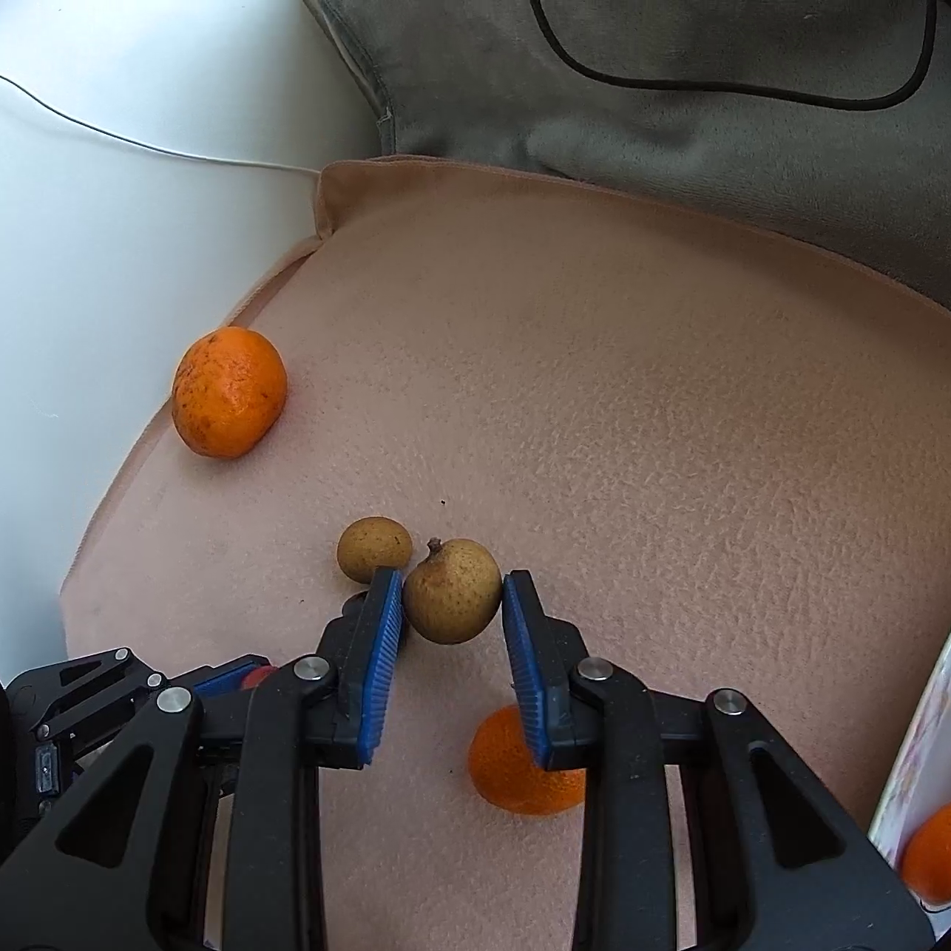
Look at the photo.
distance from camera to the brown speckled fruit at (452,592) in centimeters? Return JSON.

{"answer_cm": 12.0}

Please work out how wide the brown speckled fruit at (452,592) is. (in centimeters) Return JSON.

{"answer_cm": 2.6}

